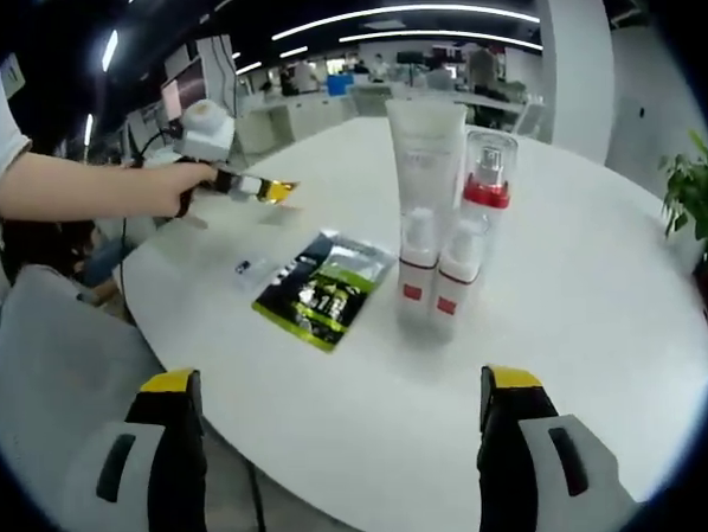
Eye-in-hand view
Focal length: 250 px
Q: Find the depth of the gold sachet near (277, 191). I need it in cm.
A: Close to 33.3 cm.
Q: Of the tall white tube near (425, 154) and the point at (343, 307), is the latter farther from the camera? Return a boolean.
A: True
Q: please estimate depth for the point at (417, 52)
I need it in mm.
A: It's 3528 mm away.
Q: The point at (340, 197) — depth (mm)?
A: 447 mm from the camera.
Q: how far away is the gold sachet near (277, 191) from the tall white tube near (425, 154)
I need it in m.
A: I'd say 0.230 m.
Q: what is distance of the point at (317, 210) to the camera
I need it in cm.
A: I'd say 42.0 cm.
